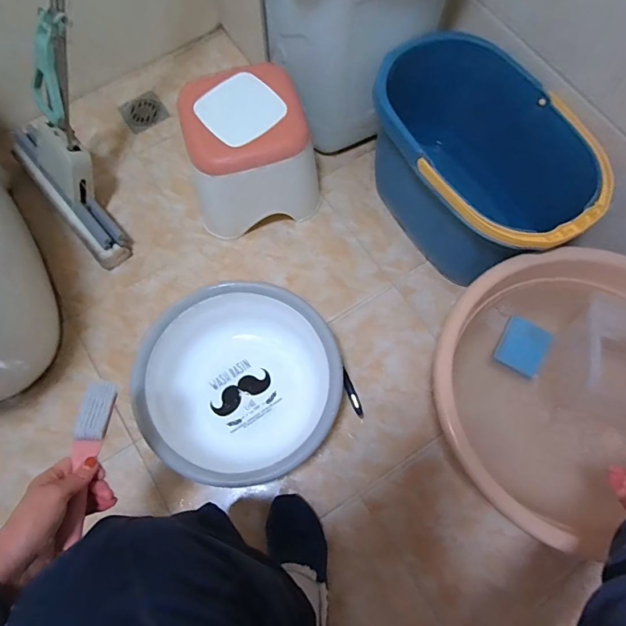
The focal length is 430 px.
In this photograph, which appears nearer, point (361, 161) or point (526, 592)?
point (526, 592)

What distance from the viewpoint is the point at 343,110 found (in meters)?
0.840

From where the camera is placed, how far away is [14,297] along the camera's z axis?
0.724 meters

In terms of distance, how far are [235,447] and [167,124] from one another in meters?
0.772

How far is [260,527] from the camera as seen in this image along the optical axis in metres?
0.740

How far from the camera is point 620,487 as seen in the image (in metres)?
0.557

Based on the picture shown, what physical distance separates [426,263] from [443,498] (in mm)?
459

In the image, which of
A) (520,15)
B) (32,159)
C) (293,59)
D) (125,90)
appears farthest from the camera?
(125,90)

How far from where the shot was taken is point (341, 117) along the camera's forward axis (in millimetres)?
848

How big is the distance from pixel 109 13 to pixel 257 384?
87.5 centimetres

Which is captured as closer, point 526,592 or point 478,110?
point 526,592

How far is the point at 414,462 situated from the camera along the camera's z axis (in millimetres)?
766

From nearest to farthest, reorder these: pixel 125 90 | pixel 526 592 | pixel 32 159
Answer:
pixel 526 592
pixel 32 159
pixel 125 90

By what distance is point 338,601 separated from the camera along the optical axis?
687mm

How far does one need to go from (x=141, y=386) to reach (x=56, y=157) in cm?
50.6

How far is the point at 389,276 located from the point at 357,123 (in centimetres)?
30.2

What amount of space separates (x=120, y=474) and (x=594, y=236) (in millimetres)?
945

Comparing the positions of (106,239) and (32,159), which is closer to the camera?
(106,239)

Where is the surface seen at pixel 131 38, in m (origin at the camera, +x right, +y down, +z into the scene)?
(-0.424, -0.634, 1.034)

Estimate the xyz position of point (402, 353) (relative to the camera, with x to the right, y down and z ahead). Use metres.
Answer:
(0.173, 0.081, 0.844)

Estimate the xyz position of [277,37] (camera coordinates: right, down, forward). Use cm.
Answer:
(-7.1, -52.8, 87.1)

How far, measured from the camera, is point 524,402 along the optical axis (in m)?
0.757

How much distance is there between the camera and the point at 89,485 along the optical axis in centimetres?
46.1
